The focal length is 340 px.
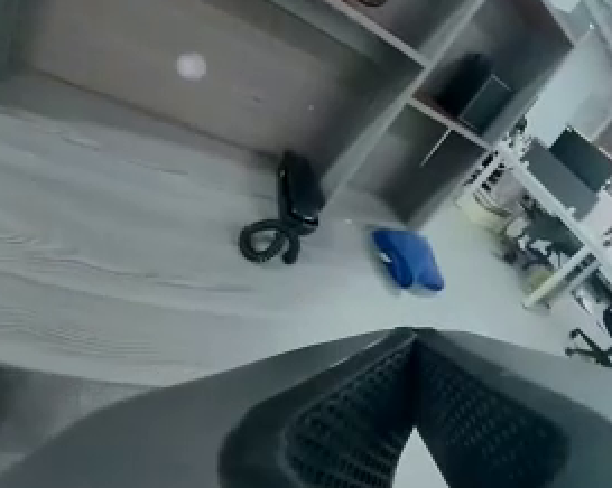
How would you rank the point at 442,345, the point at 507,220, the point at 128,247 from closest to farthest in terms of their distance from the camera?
the point at 442,345
the point at 128,247
the point at 507,220

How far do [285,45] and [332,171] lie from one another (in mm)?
244

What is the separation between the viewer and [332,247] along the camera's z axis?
0.595 m

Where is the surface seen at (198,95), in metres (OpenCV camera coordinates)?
(-0.199, -0.249, 0.569)

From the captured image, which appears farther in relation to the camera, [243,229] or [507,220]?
[507,220]

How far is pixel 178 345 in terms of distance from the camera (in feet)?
1.209

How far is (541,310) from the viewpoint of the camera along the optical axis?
241.2cm

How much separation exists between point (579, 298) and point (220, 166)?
3864mm

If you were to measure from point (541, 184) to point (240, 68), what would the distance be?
254.2 cm

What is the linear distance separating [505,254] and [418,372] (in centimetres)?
334.5

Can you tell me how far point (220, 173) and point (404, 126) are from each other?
39.4cm

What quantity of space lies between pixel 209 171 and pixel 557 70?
67.1cm

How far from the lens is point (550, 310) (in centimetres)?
246.7

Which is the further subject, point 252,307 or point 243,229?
point 243,229

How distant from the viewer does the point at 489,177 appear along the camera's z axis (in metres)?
3.114

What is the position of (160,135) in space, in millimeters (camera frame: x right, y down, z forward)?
(-250, -170, 558)

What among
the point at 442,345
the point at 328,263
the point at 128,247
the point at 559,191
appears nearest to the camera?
the point at 442,345

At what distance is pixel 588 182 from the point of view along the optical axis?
74.81 inches

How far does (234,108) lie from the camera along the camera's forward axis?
59.9 cm

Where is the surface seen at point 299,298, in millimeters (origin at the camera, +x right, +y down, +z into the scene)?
(-10, 76, 488)

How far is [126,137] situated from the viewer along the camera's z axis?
1.688 ft

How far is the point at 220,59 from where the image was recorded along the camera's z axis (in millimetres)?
527

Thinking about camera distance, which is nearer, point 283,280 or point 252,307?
point 252,307
